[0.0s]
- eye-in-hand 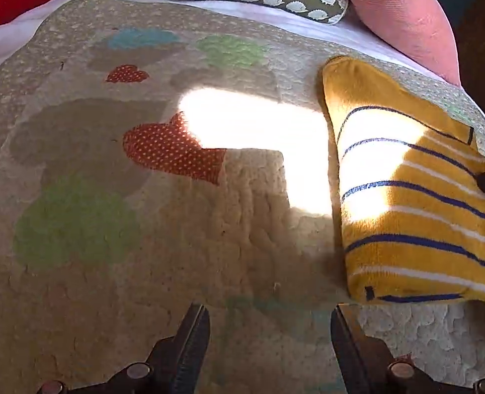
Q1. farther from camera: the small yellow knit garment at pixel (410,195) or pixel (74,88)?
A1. pixel (74,88)

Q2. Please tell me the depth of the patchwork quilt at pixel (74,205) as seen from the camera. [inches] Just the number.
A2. 7.8

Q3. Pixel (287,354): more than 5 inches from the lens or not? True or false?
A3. True.

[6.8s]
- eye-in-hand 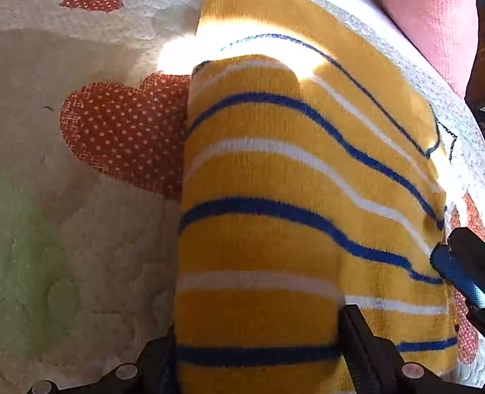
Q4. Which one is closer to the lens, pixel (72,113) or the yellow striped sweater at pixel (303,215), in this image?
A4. yellow striped sweater at pixel (303,215)

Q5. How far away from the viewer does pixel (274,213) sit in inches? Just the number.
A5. 3.8

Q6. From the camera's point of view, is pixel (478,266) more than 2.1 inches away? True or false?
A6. True.

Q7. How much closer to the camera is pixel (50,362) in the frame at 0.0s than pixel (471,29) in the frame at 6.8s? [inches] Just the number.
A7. 9.8

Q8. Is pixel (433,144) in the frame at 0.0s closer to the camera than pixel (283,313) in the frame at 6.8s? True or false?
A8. False.

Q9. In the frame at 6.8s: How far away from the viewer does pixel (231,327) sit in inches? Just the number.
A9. 3.3

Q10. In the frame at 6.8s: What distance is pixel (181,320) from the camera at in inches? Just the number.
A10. 3.6

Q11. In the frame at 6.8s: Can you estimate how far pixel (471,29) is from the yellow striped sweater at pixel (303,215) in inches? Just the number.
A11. 22.5

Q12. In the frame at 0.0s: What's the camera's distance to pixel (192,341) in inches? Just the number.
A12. 3.6

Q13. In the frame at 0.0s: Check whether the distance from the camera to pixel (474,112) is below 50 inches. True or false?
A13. True.

